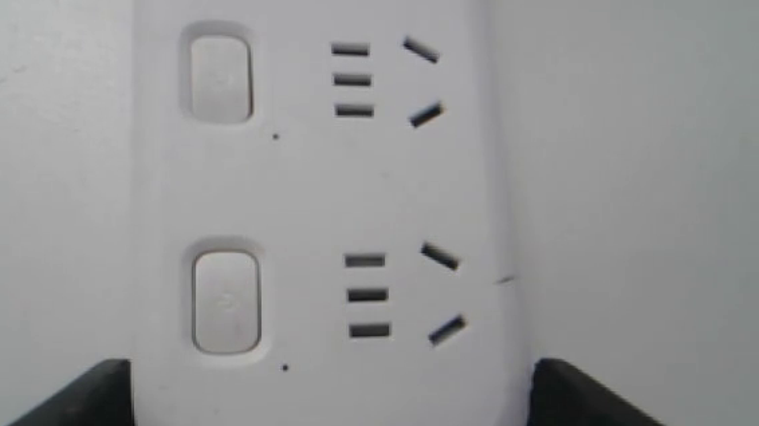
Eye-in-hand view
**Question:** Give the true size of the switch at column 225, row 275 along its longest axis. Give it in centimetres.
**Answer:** approximately 1.7 centimetres

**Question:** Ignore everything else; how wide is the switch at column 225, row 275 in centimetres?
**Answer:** approximately 1.1 centimetres

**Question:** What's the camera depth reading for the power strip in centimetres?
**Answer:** approximately 11.3 centimetres

